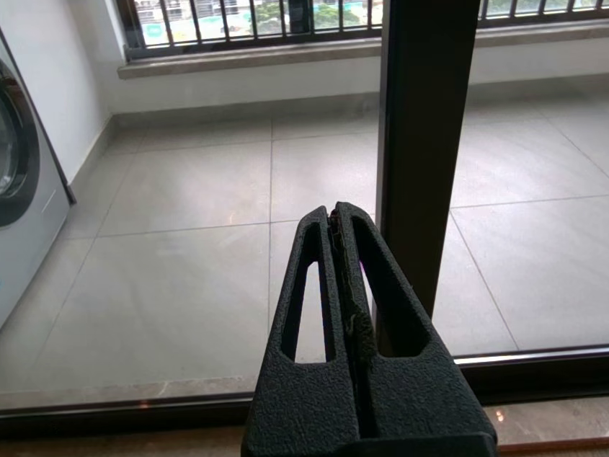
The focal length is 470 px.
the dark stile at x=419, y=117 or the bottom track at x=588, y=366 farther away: The bottom track.
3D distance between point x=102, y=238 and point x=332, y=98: 1.24 m.
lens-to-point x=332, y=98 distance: 2.23 m.
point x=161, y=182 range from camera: 1.80 m.
